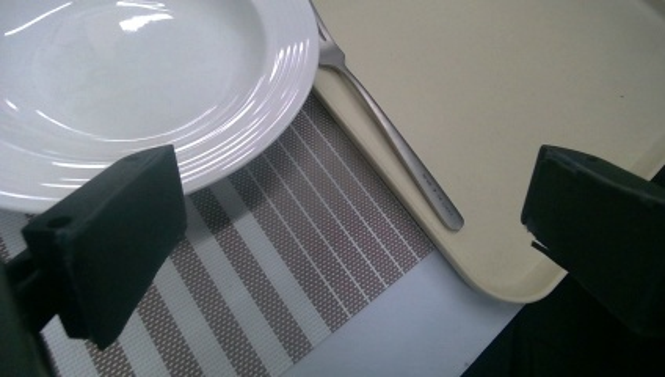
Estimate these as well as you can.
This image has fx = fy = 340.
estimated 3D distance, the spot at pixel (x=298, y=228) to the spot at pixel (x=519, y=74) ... 21.8 centimetres
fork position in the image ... (x=400, y=150)
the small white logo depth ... No small white logo in this image
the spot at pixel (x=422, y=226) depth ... 19.5 centimetres
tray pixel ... (x=504, y=87)
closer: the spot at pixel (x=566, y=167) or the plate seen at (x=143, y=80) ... The spot at pixel (x=566, y=167)
